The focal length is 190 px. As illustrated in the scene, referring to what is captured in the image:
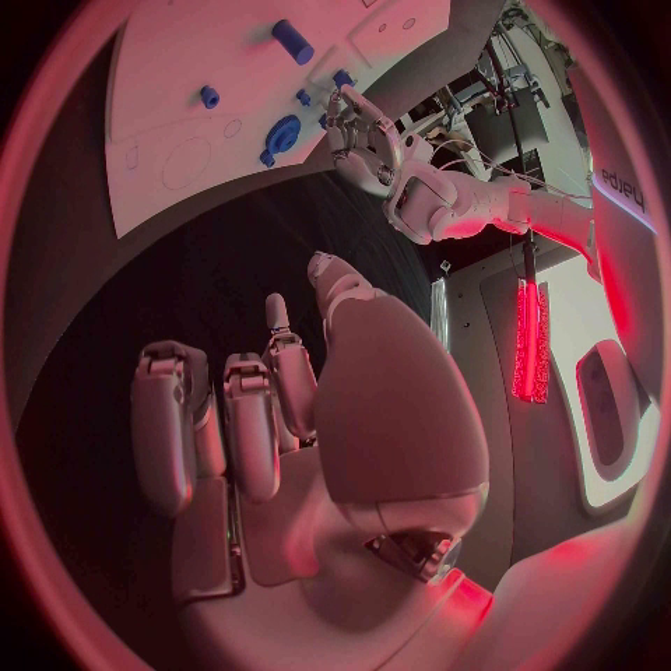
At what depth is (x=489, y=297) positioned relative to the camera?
5.827ft

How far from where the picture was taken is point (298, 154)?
0.34 m

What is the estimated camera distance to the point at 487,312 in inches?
67.51

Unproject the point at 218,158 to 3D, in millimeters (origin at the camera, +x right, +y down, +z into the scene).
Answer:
(-147, -186, 182)

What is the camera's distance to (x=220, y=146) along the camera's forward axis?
0.17 m

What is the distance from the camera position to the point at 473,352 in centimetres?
161.5

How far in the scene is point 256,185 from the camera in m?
0.34

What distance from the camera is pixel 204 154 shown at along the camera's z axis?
15.6cm

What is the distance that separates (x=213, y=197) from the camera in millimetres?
259

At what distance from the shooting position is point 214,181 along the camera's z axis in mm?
212

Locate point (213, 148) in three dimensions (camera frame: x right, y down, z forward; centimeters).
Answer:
(-14.1, -18.1, 16.0)
